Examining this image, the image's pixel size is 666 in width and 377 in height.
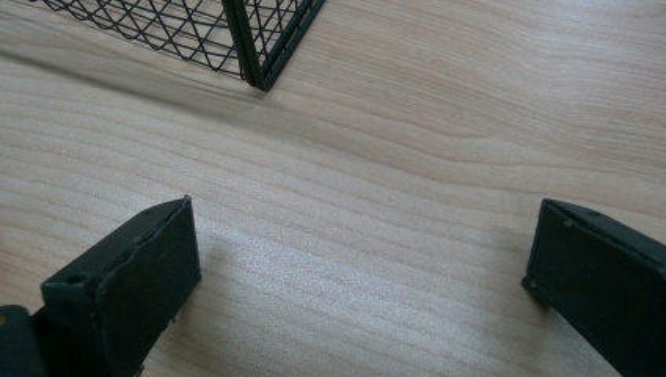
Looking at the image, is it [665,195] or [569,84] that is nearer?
[665,195]

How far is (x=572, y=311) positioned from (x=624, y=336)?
10 mm

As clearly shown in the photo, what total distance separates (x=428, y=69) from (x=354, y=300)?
0.091 metres

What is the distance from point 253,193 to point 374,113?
51 mm

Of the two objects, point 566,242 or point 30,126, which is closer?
point 566,242

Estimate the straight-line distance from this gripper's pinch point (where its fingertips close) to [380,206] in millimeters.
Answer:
9

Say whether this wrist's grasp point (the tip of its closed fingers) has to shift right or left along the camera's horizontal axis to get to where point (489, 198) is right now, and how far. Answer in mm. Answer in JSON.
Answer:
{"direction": "right", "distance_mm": 40}

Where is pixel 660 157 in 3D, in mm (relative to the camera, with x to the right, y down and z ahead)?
(110, -10, 114)

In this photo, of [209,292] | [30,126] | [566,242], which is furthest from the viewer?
[30,126]

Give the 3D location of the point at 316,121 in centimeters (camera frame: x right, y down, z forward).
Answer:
(-0.6, -2.3, 12.0)

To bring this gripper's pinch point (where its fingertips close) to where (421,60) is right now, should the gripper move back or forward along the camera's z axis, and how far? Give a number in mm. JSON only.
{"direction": "forward", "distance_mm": 21}

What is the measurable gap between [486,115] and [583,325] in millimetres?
75

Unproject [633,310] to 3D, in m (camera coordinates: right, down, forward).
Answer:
(0.053, 0.022, 0.060)

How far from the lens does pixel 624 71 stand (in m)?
0.131

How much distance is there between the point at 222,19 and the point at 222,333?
12.3 centimetres

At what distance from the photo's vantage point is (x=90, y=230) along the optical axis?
10.3cm

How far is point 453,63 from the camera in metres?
0.133

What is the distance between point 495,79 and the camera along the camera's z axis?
5.09 inches

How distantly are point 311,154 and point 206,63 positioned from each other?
0.059 metres

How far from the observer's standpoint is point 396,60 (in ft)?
0.439

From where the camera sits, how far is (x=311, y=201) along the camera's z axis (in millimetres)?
107

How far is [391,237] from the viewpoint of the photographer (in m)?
0.101

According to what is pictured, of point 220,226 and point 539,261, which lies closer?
point 539,261

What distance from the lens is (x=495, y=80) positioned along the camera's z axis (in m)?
0.129

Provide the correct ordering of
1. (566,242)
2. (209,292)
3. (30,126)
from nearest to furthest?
(566,242), (209,292), (30,126)

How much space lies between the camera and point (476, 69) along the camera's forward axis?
0.131 m

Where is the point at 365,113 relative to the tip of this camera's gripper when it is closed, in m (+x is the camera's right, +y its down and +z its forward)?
(0.003, -0.033, 0.010)
